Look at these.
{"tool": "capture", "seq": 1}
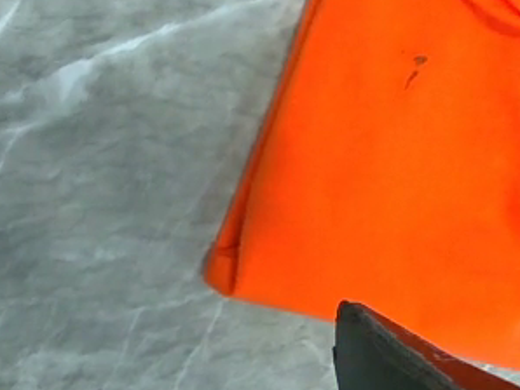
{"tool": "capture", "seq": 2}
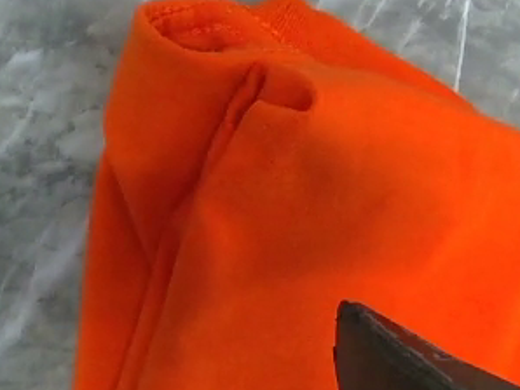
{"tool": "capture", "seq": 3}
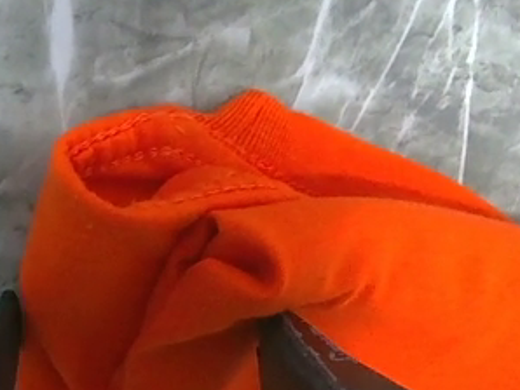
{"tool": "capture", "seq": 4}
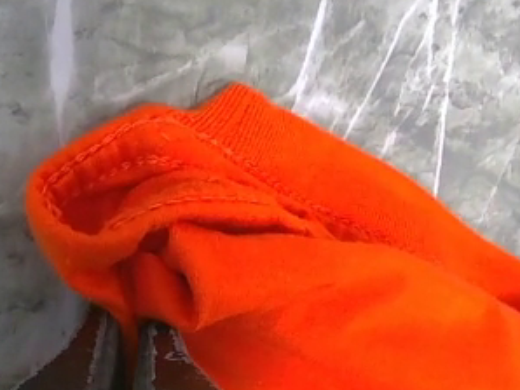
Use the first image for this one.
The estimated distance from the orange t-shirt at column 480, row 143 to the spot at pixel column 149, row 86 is 13.7 cm.
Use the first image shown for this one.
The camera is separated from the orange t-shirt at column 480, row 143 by 28.6 cm.
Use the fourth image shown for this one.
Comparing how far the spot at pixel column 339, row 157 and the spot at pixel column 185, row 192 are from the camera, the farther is the spot at pixel column 339, row 157.
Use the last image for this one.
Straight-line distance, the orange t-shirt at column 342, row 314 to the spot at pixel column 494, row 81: 9.0 cm.
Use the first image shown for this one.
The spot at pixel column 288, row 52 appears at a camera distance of 25.3 cm.
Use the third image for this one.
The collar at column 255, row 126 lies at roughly 15.8 cm from the camera.
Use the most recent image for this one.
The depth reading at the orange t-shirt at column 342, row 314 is 15.3 cm.
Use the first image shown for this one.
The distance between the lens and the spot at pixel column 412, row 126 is 26.9 cm.
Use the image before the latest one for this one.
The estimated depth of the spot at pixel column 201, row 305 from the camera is 14.1 cm.
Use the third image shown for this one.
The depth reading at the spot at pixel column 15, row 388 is 14.5 cm.
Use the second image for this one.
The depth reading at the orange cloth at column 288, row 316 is 19.7 cm.
